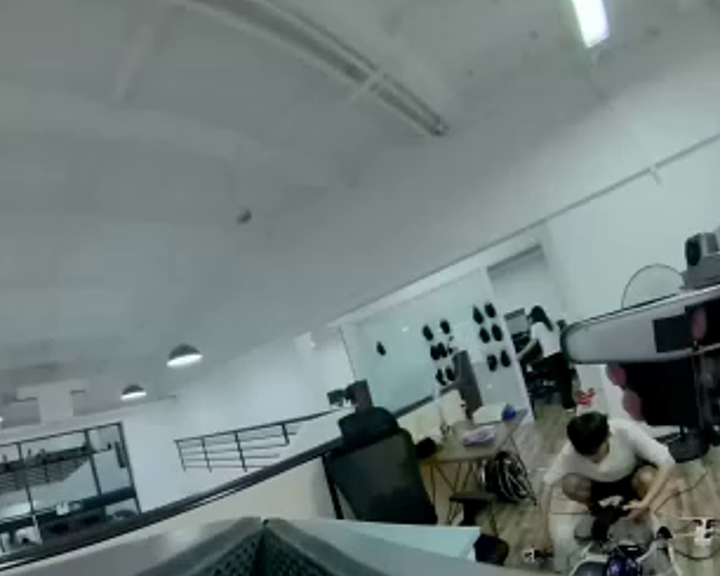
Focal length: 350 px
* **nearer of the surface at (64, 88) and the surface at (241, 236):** The surface at (64, 88).
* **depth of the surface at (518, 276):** 5.57m.
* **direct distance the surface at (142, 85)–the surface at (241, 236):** 2.68m.
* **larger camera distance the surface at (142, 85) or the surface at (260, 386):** The surface at (260, 386).
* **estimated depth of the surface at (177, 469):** 5.95m.
